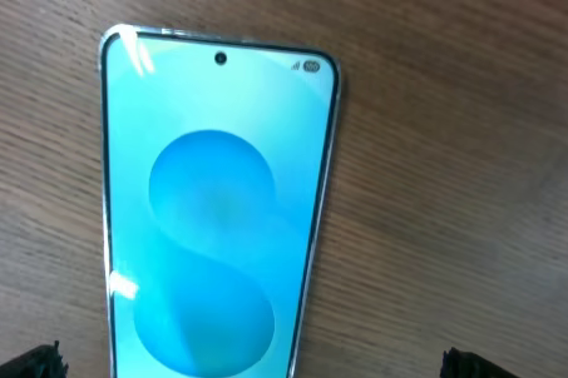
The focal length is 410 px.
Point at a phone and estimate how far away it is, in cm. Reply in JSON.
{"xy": [220, 104], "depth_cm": 12.1}
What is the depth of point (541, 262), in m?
0.149
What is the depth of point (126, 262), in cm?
14.1
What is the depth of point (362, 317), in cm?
15.7
